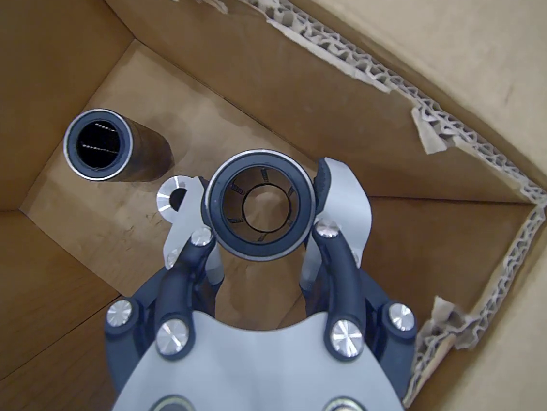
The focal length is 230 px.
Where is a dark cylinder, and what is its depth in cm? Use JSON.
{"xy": [104, 145], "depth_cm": 18.1}
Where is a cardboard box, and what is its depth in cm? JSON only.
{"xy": [423, 62], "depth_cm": 6.9}
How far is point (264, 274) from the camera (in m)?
0.219
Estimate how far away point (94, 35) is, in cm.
19.3
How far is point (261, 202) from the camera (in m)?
0.222
